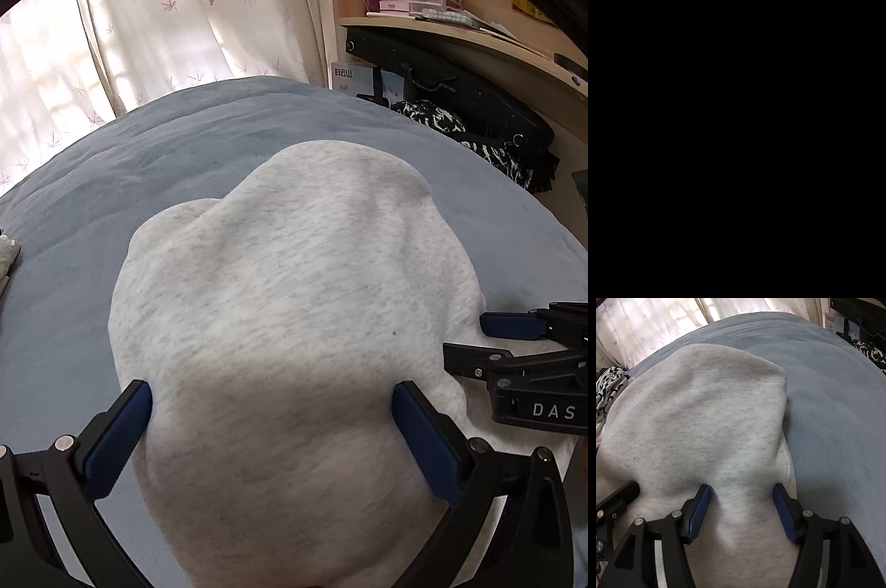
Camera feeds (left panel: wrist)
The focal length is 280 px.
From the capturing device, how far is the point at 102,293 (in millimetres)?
184

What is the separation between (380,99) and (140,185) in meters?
0.889

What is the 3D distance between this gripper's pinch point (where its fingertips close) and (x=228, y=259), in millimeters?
61

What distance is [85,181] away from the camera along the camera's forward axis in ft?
1.039

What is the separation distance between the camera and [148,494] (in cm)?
8.6

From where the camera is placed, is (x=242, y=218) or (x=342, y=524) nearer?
(x=342, y=524)

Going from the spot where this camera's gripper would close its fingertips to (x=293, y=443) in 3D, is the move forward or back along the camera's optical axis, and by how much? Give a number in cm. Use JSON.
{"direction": "back", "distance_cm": 3.1}

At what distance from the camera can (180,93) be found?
643 millimetres

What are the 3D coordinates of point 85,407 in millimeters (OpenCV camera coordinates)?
(-130, 71, 128)

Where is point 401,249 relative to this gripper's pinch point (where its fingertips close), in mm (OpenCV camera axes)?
(71, -65, 17)

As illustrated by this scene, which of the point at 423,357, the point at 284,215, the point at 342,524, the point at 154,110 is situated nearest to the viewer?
the point at 342,524

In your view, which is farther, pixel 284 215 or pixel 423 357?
pixel 284 215

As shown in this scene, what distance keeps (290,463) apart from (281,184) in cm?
14.1

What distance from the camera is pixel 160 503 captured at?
85 mm

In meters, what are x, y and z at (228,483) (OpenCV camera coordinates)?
(-0.025, 0.075, 0.090)

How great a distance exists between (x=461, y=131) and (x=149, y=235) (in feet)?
2.587

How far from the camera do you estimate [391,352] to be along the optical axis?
0.381 ft

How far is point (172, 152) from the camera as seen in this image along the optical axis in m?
0.334

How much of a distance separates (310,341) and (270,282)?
1.25 inches

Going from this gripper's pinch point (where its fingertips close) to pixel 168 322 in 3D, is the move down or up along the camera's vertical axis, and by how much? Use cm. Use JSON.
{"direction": "up", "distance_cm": 2.9}

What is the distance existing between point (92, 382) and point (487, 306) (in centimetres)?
27.3

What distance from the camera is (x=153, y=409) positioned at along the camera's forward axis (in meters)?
0.099

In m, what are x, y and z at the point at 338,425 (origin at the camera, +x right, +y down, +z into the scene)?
(0.019, 0.053, 0.103)

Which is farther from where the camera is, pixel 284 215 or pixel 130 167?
pixel 130 167

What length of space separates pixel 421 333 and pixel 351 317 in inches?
1.63

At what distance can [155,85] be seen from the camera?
717mm

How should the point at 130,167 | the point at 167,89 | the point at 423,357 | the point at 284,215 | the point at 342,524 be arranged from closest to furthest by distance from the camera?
the point at 342,524 < the point at 423,357 < the point at 284,215 < the point at 130,167 < the point at 167,89
